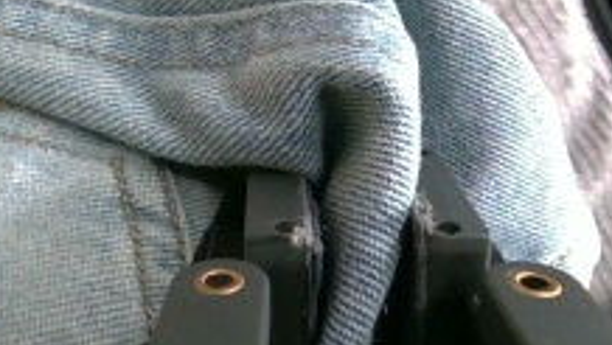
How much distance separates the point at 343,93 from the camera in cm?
8.6

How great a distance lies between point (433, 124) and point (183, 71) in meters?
0.043

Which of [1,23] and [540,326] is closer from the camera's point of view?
[540,326]

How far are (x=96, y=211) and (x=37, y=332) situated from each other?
2.0 centimetres

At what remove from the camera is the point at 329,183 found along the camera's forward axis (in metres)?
0.087

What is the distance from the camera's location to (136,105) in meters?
0.099

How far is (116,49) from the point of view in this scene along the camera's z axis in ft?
0.346

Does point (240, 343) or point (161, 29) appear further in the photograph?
point (161, 29)

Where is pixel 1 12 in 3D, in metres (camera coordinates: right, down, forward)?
(-0.055, -0.029, 0.107)

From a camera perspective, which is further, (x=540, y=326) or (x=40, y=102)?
(x=40, y=102)

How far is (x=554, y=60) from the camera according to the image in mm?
262

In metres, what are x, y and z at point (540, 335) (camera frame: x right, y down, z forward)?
(0.025, 0.017, 0.066)

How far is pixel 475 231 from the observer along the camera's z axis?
78 mm

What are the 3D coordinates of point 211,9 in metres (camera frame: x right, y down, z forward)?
(-0.015, -0.026, 0.096)

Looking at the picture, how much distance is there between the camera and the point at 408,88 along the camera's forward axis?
0.282ft

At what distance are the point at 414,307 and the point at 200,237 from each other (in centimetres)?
3.4

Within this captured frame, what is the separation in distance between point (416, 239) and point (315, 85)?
2.6cm

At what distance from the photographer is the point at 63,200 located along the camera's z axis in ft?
0.309

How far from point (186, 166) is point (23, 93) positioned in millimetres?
32

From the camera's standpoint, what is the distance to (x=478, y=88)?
10.0 cm
